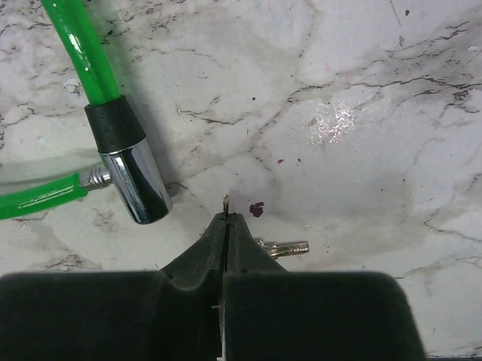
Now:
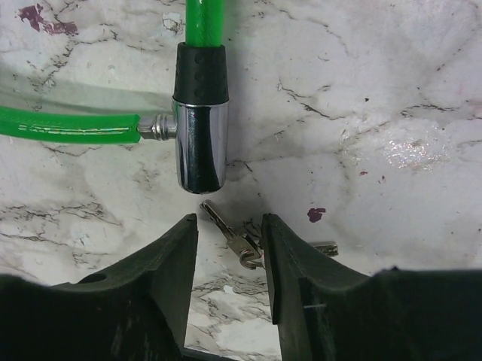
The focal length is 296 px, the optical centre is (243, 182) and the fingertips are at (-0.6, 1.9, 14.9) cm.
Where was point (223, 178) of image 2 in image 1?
[169, 201]
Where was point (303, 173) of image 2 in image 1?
[230, 176]
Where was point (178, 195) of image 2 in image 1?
[136, 228]
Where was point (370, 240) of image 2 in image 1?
[314, 218]
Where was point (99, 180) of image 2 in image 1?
[68, 234]
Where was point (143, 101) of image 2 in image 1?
[76, 156]
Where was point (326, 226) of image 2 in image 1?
[270, 217]
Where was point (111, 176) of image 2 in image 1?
[75, 227]
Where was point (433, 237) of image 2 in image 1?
[367, 199]
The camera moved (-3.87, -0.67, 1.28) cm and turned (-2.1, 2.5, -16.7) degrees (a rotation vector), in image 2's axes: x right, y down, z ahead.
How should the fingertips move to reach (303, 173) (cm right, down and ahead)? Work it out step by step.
In image 1: (230, 176)
Lens distortion: small
Without the rotation = (230, 176) rotated by (2.1, -2.5, 16.7) degrees = (221, 160)
Parallax in x = 221 - 303 = -82 px
Pixels from centre = 221 - 243 = -22 px
Depth = (focal length * move right - pixels from centre * move ahead) / parallax = (296 * (-3.87) - (-22) * 1.28) / (-82) = (-1145.52 - (-28.16)) / (-82) = -1117.36 / (-82) = 13.6 cm
Right of the camera = (x - centre x) * depth / focal length = (303 - 243) * 13.6 / 296 = 2.8 cm
Down from the camera = (y - centre y) * depth / focal length = (173 - 182) * 13.6 / 296 = -0.4 cm
Offset = (right, down, depth) - fingertips = (2.8, -0.4, 13.6) - (-0.6, 1.9, 14.9) = (3.4, -2.3, -1.3) cm
Is that point where the fingertips would close? no
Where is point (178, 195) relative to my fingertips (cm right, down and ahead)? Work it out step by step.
In image 1: (136, 228)
Lens distortion: small
Without the rotation = (136, 228) rotated by (2.1, -2.5, 16.7) degrees = (114, 183)
Parallax in x = 114 - 178 = -64 px
Pixels from centre = 114 - 243 = -129 px
Depth = (focal length * move right - pixels from centre * move ahead) / parallax = (296 * (-3.87) - (-129) * 1.28) / (-64) = (-1145.52 - (-165.12)) / (-64) = -980.4 / (-64) = 15.3 cm
Right of the camera = (x - centre x) * depth / focal length = (178 - 243) * 15.3 / 296 = -3.4 cm
Down from the camera = (y - centre y) * depth / focal length = (195 - 182) * 15.3 / 296 = 0.7 cm
Offset = (right, down, depth) - fingertips = (-3.4, 0.7, 15.3) - (-0.6, 1.9, 14.9) = (-2.8, -1.2, 0.4) cm
Is that point where the fingertips would close? maybe
